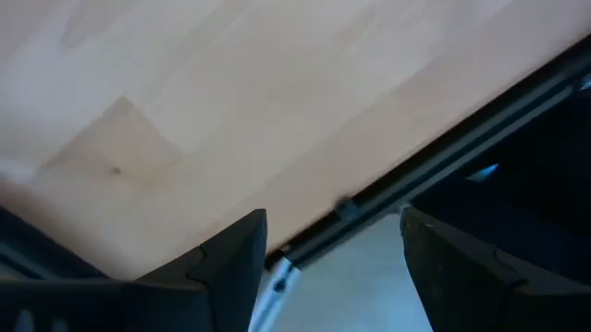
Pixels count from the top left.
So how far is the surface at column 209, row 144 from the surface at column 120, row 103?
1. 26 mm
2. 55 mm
2
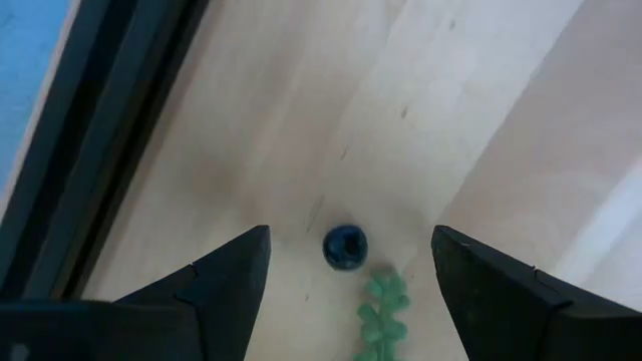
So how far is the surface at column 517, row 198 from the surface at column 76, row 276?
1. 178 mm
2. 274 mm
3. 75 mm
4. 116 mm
1
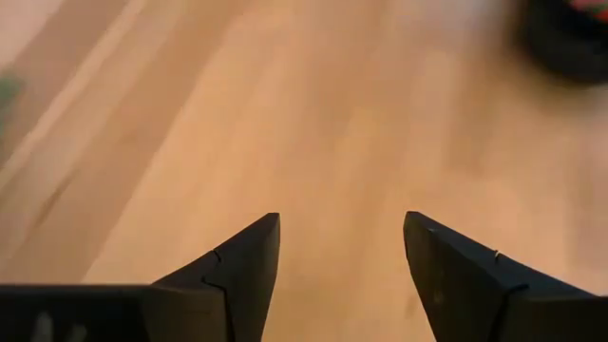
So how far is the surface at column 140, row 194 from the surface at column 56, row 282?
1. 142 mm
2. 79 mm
2
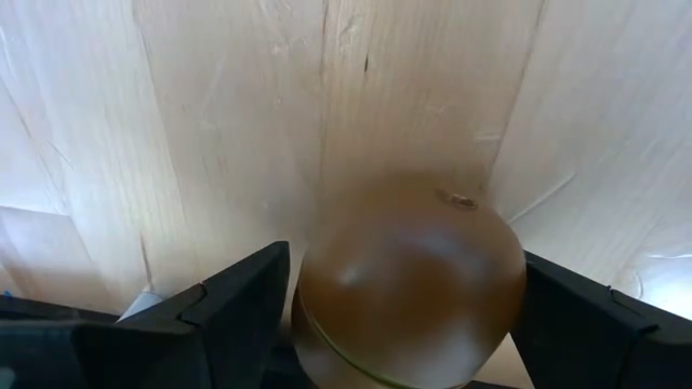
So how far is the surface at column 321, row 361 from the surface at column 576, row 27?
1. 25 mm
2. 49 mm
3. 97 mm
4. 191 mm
3
